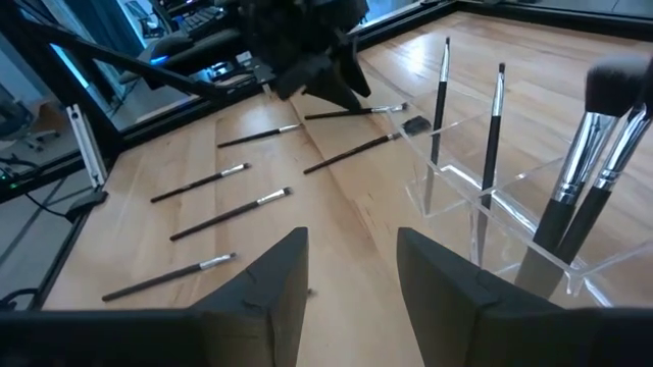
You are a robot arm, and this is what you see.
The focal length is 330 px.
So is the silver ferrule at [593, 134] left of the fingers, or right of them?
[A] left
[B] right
[B] right
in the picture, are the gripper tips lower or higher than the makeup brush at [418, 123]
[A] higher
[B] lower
[B] lower
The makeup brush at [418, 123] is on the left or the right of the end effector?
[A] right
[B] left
[A] right
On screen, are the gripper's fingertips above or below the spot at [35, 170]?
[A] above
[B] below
[B] below
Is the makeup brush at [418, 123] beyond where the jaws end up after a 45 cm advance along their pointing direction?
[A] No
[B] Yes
[A] No
